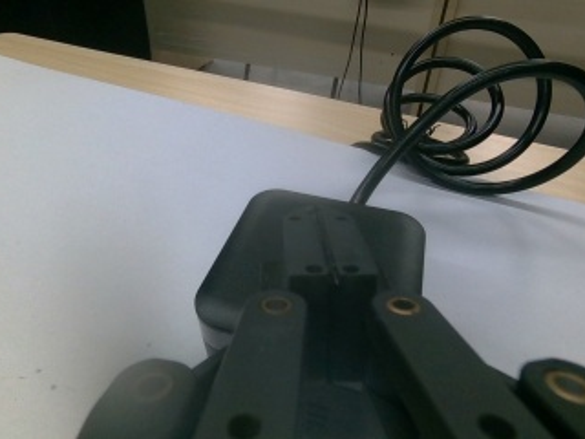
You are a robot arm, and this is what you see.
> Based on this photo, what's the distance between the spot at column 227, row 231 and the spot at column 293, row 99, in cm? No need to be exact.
About 20 cm apart.
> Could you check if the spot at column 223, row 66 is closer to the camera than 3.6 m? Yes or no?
yes
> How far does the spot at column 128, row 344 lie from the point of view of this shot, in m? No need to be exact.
I'd estimate 0.16 m.
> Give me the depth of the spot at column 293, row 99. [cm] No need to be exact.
I'd say 37 cm.
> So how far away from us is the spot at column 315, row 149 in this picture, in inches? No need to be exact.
About 11 in.
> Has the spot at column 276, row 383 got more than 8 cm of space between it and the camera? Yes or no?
no
